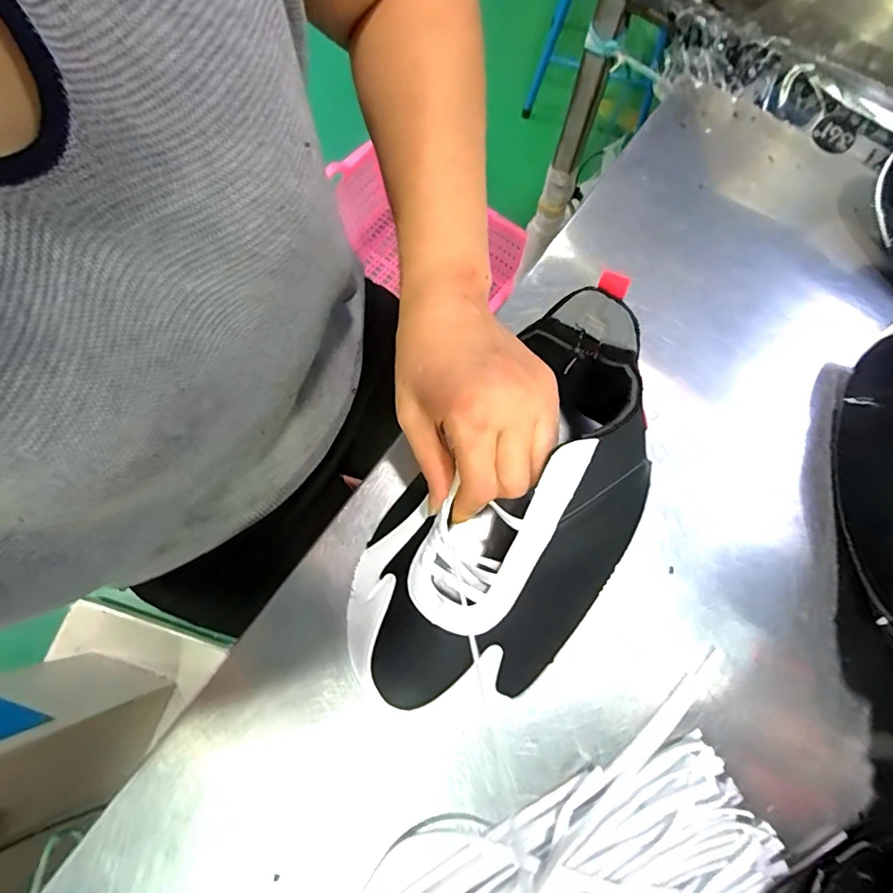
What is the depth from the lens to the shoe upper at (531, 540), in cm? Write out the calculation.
Edge pixels: (638, 327), (373, 685)
Real size parallel to the image plane ≈ 25.5 cm
Size in the image = √((638 - 373)² + (685 - 327)²) = 445 px
Focal length ≈ 490 px
Depth = focal length × real size / size in the image = 490 × 25.5 / 445 = 28.1 cm
